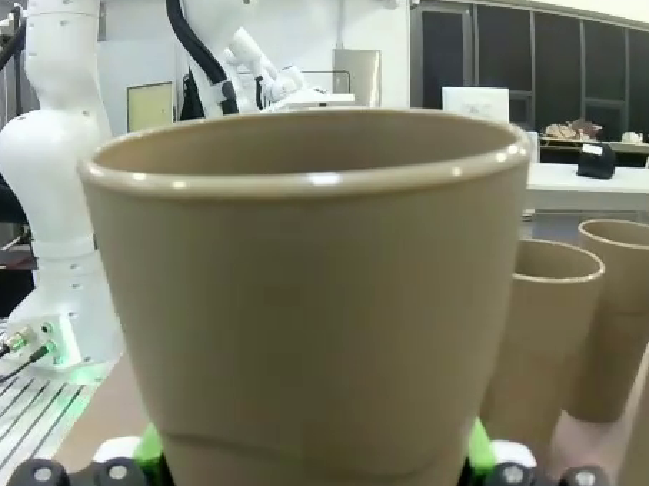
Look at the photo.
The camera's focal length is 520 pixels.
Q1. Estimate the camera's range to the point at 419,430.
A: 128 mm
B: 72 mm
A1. B

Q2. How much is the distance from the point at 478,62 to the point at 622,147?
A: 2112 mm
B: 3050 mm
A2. A

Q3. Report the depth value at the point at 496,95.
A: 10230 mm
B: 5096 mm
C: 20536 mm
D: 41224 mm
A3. B

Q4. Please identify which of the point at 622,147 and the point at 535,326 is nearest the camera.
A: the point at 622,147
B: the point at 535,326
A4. B

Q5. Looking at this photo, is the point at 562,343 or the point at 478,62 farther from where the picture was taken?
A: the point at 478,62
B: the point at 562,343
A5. A

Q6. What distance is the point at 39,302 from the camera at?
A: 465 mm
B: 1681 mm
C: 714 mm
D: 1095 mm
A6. C

